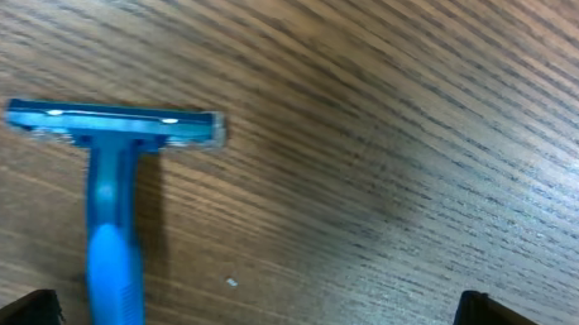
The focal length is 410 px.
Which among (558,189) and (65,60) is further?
(558,189)

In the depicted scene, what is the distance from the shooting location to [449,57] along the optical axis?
0.095 meters

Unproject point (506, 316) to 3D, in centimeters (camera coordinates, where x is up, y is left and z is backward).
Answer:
(-2.9, -4.1, -8.0)

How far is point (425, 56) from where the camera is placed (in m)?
0.094

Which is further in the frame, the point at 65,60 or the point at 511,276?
the point at 511,276

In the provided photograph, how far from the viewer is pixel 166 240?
0.338 feet

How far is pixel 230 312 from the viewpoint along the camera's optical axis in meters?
0.114

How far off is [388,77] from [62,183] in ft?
0.262

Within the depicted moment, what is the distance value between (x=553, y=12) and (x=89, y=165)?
10.6cm

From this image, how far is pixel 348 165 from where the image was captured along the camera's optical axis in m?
0.101

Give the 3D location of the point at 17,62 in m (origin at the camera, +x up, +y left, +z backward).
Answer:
(0.021, 0.058, -0.082)

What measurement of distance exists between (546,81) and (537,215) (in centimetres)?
3.7

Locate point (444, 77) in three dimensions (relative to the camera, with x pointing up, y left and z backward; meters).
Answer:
(0.019, -0.035, -0.096)

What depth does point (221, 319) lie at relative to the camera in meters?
0.115

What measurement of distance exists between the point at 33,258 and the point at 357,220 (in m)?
0.084

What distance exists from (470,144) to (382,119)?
0.079 ft

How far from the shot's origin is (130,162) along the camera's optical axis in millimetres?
87

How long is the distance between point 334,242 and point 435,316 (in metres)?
0.043

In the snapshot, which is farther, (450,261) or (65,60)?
(450,261)

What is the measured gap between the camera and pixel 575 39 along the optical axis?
9.7 cm

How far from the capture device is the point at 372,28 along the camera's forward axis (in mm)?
90
